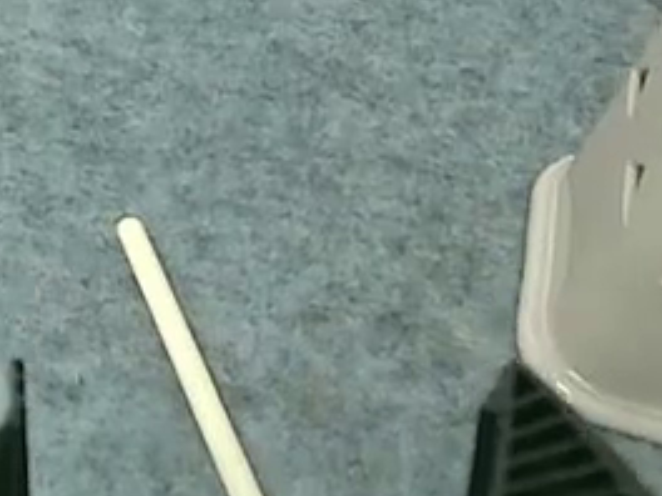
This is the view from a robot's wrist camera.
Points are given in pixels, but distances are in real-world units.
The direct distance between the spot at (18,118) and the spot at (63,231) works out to 1.3 inches.
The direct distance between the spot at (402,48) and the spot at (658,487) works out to 4.8 inches.
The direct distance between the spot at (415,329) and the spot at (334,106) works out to 2.5 inches.
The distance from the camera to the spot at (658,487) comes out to 9.3 inches.
